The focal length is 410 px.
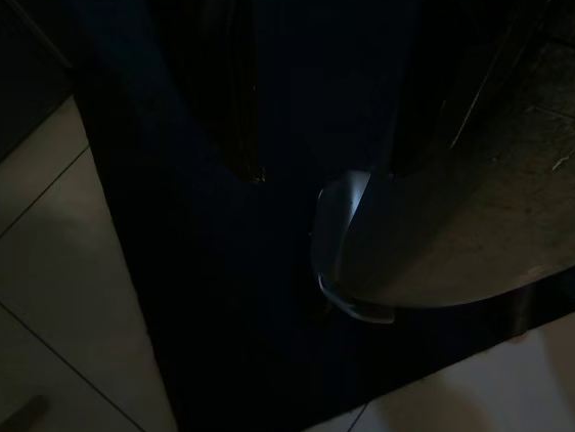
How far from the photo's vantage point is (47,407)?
1.886 ft

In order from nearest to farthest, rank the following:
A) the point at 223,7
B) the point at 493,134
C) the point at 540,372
the point at 223,7
the point at 493,134
the point at 540,372

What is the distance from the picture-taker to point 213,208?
63.8 centimetres

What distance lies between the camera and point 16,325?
2.003 ft

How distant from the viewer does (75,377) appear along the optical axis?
585 millimetres

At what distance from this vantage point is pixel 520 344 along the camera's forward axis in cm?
58.2

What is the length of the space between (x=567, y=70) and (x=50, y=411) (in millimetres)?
703

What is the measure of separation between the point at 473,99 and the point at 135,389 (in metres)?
0.626

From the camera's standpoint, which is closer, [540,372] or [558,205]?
[558,205]

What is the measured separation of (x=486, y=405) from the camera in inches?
21.95

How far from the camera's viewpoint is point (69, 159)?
0.667 meters

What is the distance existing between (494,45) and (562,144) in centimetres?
3.4

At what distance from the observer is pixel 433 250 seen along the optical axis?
0.144 metres

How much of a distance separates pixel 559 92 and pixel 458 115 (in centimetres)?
2.2

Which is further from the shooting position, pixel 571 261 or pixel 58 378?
pixel 58 378

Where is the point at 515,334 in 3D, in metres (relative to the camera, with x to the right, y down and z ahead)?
(0.335, 0.174, 0.585)

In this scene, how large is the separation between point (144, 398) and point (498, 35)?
2.079 feet

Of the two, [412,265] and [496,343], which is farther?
[496,343]

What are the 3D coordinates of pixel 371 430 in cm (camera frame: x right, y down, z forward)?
(11.8, 30.0, 55.8)

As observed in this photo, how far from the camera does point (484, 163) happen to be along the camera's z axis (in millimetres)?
97

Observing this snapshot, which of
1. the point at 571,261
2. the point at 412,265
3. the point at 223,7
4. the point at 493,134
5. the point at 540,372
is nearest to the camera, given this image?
the point at 223,7

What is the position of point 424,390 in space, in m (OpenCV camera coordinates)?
(0.196, 0.250, 0.572)

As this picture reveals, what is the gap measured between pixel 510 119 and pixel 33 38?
702 mm
